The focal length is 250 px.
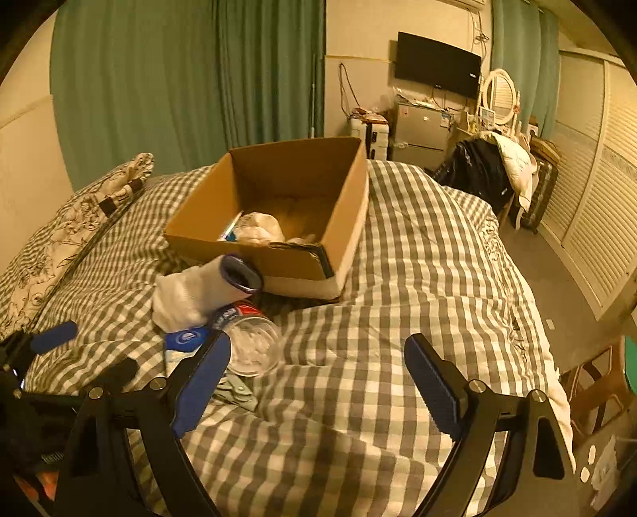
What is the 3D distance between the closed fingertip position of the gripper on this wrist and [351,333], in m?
0.091

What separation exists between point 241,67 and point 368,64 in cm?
108.1

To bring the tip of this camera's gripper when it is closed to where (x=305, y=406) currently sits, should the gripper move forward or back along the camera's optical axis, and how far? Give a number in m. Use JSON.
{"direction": "forward", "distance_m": 0.033}

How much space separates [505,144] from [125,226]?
139.4cm

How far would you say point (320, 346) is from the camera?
213 millimetres

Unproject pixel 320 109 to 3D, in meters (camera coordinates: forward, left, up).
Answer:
(1.794, -0.013, 1.347)

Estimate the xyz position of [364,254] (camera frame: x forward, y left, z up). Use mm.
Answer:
(315, -59, 16)

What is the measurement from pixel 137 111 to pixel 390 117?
168.1cm

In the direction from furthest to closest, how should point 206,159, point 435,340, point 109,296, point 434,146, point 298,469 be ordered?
point 206,159, point 434,146, point 109,296, point 435,340, point 298,469

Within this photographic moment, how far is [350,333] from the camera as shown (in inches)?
8.37

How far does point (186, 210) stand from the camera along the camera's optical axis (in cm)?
29.6

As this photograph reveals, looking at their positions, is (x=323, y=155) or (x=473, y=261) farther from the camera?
(x=323, y=155)

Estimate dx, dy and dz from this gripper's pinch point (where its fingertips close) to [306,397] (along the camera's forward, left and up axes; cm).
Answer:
(3.8, 1.0, -6.2)

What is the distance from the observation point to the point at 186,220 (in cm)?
29.9

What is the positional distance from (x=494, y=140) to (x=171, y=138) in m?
1.812

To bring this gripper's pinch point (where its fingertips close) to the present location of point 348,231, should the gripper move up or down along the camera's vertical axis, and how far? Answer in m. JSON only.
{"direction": "up", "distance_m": 0.073}

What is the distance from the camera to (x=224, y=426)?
0.498ft

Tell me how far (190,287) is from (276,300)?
0.106 meters

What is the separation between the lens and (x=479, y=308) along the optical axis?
0.211m

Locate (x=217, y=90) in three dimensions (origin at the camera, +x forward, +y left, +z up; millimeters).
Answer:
(1613, 897, 1567)

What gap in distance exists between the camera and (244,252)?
8.80 inches

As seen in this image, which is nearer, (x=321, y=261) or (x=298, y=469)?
(x=298, y=469)

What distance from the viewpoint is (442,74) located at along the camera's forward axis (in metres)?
1.327

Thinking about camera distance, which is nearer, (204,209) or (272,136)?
(204,209)

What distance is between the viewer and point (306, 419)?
0.143 m

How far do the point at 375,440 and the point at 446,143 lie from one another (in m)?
1.953

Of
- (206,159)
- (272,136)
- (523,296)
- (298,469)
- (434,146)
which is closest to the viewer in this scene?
(298,469)
